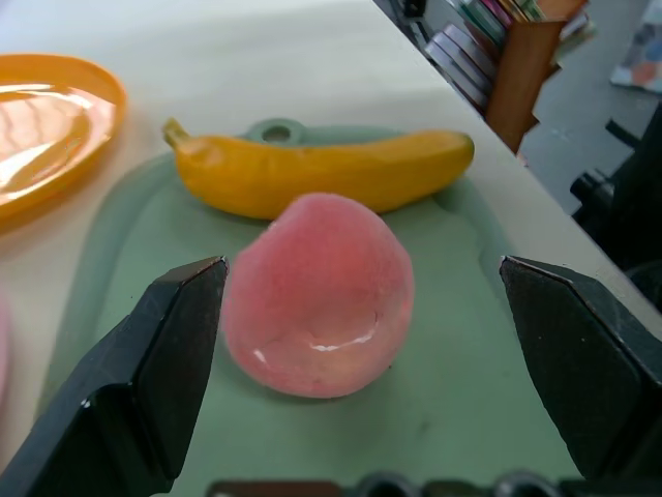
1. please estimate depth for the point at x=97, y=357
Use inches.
2.5
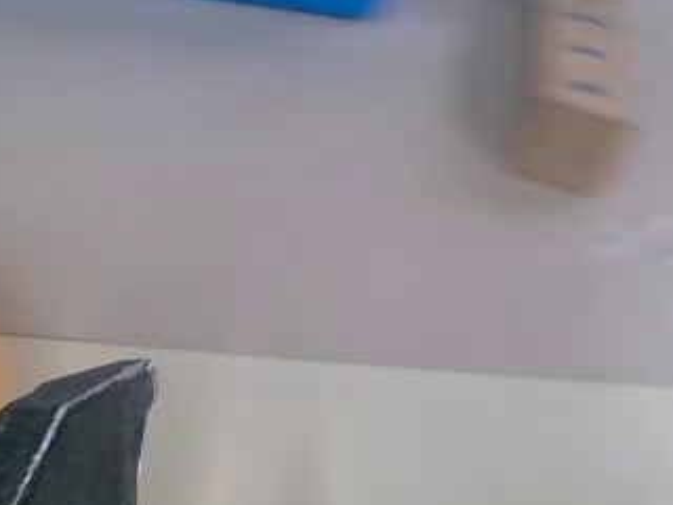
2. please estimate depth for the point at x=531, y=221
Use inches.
11.7
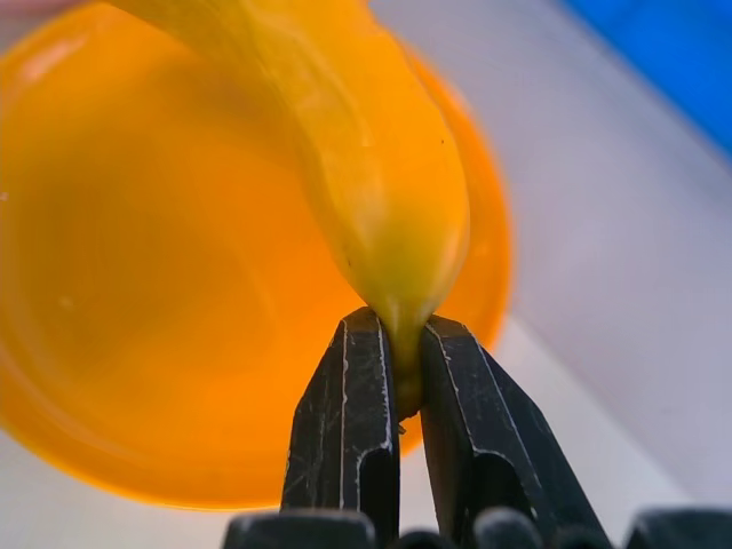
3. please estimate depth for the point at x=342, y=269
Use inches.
3.9
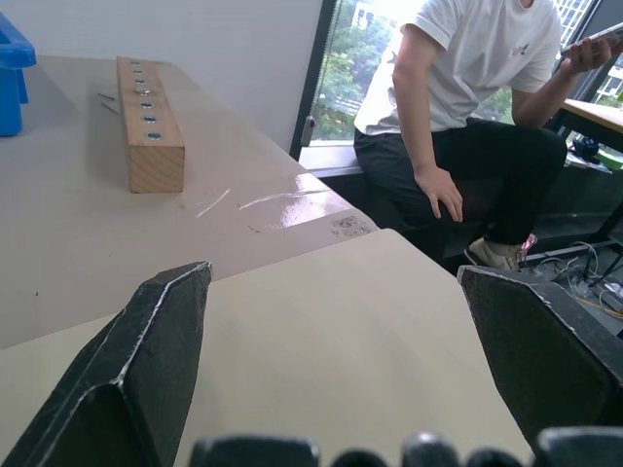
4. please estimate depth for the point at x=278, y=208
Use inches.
10.9
